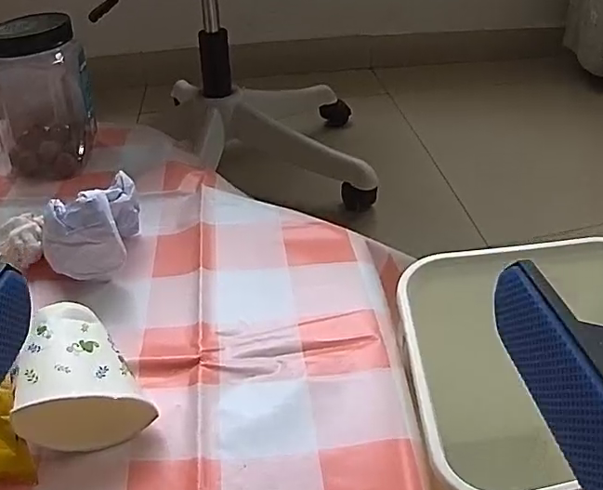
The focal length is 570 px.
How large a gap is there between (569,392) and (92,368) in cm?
28.4

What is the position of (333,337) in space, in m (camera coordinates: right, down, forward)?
(0.022, 0.066, 0.400)

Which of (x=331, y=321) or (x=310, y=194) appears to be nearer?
(x=331, y=321)

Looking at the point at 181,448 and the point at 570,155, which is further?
the point at 570,155

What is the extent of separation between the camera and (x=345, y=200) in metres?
0.970

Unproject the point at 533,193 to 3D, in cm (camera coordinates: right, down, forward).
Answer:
(42.7, -7.8, 99.4)

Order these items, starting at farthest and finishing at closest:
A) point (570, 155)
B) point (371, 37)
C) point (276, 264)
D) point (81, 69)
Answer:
point (371, 37) → point (570, 155) → point (81, 69) → point (276, 264)

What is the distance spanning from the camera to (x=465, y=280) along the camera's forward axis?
1.531ft

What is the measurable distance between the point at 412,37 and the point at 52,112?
114.4cm

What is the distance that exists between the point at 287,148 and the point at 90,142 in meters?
0.410

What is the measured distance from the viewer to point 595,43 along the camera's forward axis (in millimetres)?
1264

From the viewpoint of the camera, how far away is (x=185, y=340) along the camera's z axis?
0.396m

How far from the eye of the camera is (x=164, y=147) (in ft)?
2.045

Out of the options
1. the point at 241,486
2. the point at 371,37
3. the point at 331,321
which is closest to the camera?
the point at 241,486

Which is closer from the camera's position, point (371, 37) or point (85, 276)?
point (85, 276)

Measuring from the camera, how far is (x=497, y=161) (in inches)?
42.68

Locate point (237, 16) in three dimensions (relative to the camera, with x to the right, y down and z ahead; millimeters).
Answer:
(-160, -569, 1347)

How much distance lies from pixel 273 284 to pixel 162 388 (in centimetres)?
12.4

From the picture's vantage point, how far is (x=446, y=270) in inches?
18.16

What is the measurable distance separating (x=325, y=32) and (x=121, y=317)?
1176mm

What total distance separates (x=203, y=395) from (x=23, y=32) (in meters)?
0.387

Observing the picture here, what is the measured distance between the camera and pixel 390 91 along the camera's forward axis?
1351 millimetres

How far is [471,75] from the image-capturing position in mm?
1413
